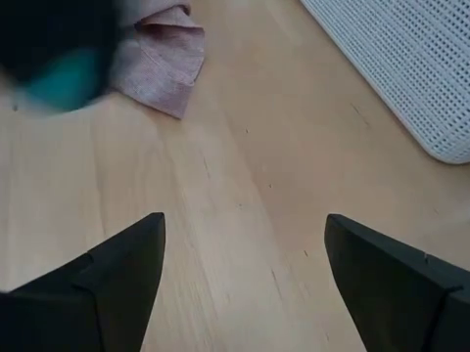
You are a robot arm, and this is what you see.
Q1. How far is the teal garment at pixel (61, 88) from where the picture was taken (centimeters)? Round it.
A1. 22 centimeters

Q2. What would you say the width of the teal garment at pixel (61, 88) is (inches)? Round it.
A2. 2 inches

